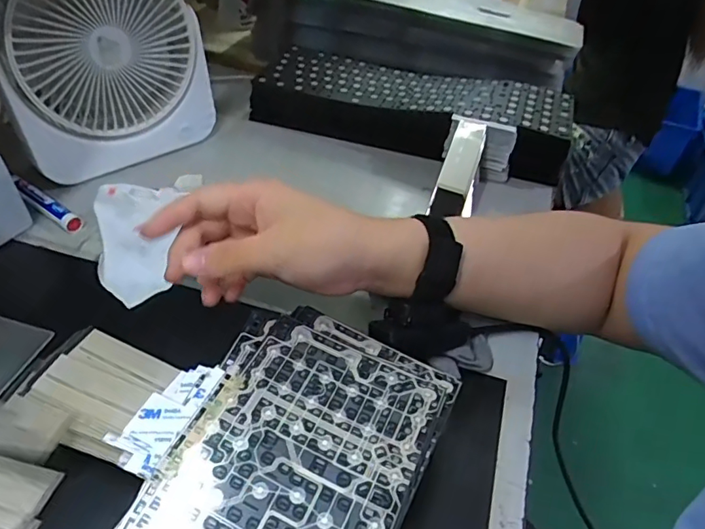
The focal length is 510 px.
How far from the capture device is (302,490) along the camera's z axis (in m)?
0.280

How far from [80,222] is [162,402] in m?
0.253

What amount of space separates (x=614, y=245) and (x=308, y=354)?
25.1cm

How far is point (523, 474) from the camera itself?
338 millimetres

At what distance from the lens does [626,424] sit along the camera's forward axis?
510mm

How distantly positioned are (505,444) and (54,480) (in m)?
0.289

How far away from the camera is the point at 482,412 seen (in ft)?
1.214

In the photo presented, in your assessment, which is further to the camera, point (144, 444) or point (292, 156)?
point (292, 156)

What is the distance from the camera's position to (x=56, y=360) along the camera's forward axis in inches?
13.14

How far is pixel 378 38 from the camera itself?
72.9 centimetres

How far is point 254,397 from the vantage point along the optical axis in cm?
31.2

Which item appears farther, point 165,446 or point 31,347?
point 31,347

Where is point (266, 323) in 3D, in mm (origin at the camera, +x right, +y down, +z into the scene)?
(-59, 40, 349)

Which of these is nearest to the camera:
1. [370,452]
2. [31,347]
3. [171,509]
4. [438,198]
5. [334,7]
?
[171,509]

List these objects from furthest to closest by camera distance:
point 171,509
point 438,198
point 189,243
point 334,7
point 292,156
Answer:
1. point 334,7
2. point 292,156
3. point 438,198
4. point 189,243
5. point 171,509

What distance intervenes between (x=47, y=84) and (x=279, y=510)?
17.86 inches

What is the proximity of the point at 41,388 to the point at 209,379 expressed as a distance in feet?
0.348

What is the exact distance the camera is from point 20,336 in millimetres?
385

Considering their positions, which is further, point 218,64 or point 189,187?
point 218,64

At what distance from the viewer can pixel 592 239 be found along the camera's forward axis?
0.398 metres

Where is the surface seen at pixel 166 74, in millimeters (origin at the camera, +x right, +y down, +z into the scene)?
(-189, -194, 523)

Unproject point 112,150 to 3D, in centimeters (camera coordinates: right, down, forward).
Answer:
(-24.6, -11.7, 52.8)

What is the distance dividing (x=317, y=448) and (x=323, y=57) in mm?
536
